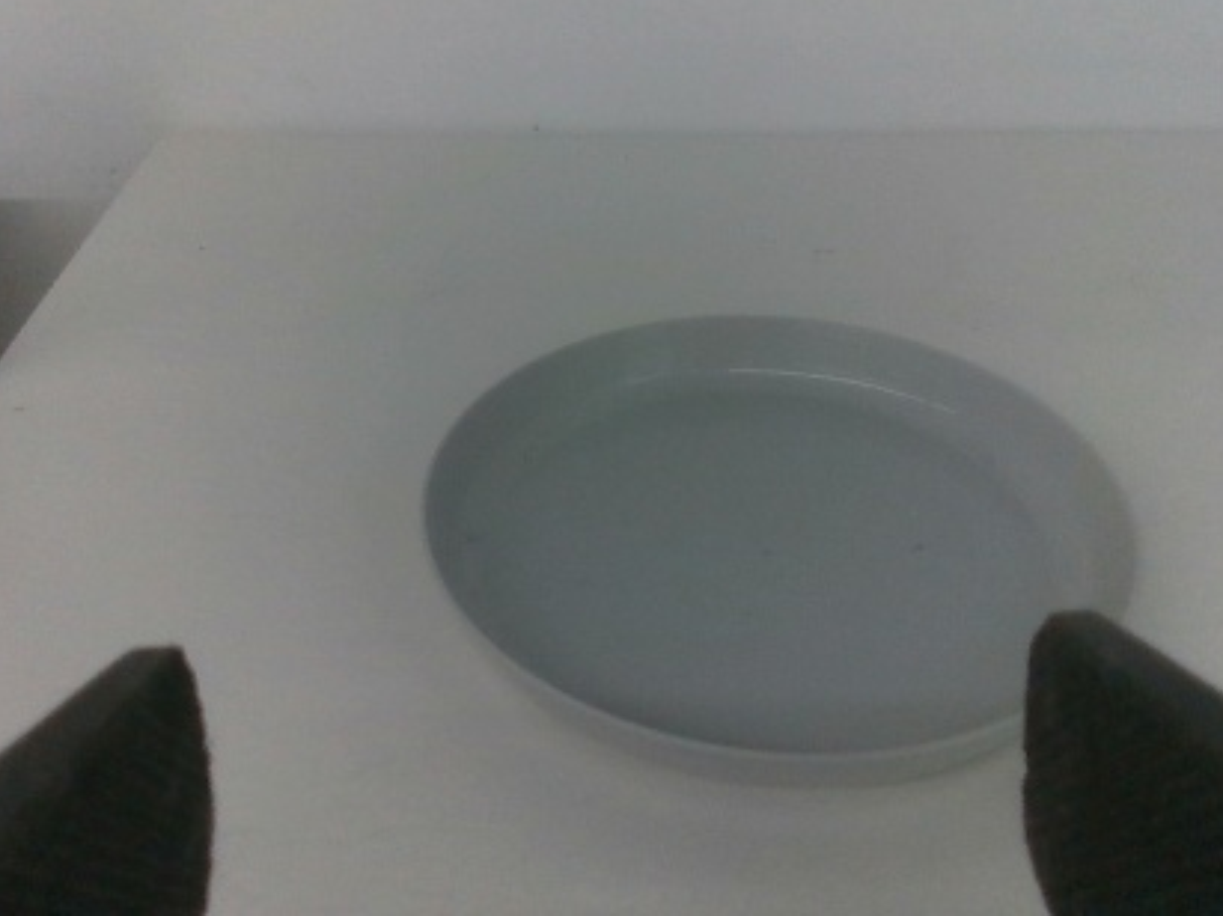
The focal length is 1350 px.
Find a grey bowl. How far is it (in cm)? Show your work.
Position in the image: (781, 545)
Endpoints: (426, 509), (1132, 566)
Apparent size = √((1132 − 426)² + (566 − 509)²) = 708 px
Real size ≈ 18.8 cm
Depth = focal length × real size / apparent size = 1350 × 18.8 / 708 = 35.8 cm
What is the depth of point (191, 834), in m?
0.113
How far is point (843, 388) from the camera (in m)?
0.434
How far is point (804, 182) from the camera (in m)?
0.592
